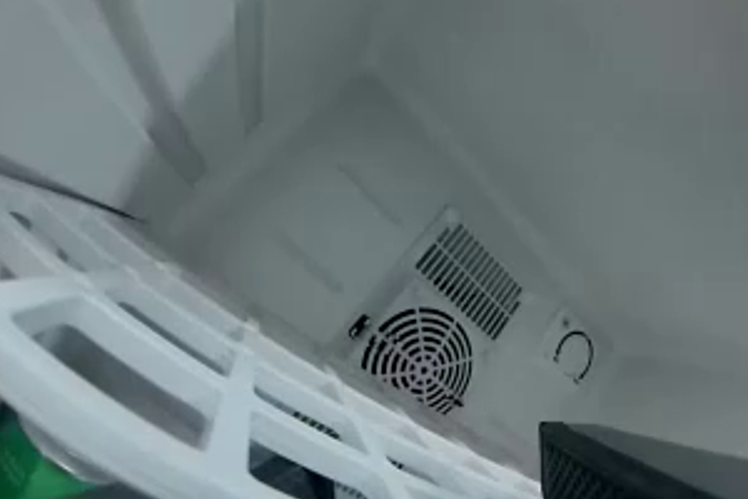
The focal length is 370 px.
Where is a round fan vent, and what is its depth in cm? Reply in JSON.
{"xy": [420, 353], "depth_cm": 23.5}
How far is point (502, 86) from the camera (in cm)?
19.3
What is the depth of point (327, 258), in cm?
22.6
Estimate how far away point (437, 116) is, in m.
0.25
